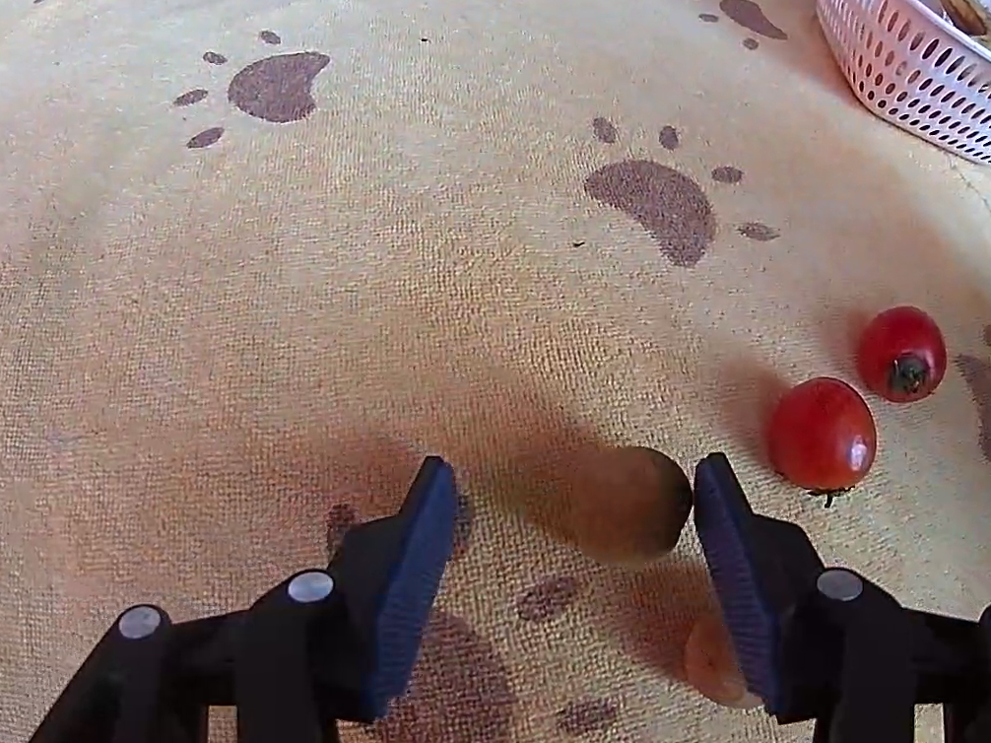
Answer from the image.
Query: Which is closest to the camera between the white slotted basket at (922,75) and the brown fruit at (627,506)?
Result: The brown fruit.
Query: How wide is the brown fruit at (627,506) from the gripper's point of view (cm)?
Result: 2.5 centimetres.
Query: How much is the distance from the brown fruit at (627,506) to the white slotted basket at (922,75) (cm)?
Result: 23.6 centimetres.
